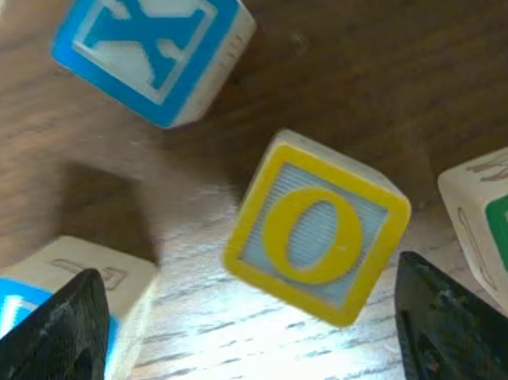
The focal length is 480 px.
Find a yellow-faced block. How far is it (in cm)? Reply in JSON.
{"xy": [324, 215], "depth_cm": 9.4}
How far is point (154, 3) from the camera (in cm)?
9.5
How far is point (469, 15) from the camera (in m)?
0.117
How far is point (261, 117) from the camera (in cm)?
12.5
